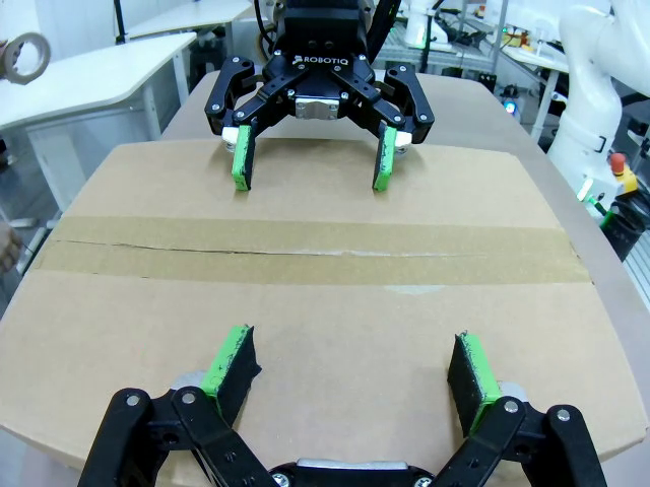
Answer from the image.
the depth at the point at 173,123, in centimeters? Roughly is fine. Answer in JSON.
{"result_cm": 53}
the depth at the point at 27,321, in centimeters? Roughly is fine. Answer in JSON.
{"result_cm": 15}
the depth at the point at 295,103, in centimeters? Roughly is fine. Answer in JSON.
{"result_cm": 24}
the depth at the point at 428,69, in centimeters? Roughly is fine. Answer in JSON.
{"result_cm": 146}
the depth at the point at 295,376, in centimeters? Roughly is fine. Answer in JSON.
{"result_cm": 14}
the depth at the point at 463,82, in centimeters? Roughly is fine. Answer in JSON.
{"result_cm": 69}
